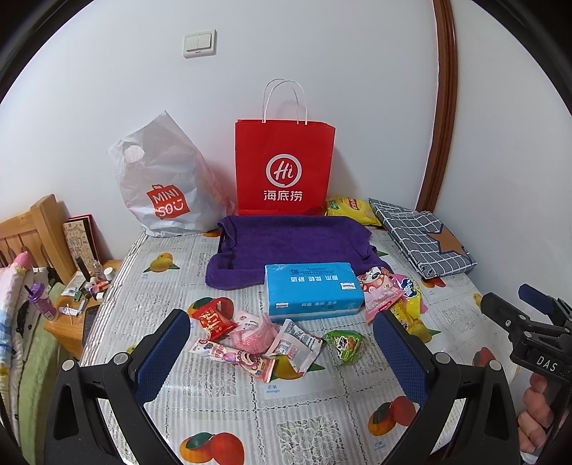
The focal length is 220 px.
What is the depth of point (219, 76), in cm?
43.9
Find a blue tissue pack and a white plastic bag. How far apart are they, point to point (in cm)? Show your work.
Blue tissue pack: pixel (300, 291), depth ≈ 33.2 cm
White plastic bag: pixel (169, 187), depth ≈ 43.6 cm
Offset in the image plane ≈ 34.6 cm
Depth offset = 43.6 − 33.2 = 10.4 cm
Straight-line distance = √(offset in the image plane² + depth offset²) = √(34.6² + 10.4²) = 36.1 cm
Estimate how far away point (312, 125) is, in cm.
43.8
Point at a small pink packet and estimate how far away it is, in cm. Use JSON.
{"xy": [255, 333], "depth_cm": 28.3}
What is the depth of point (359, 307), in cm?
35.0
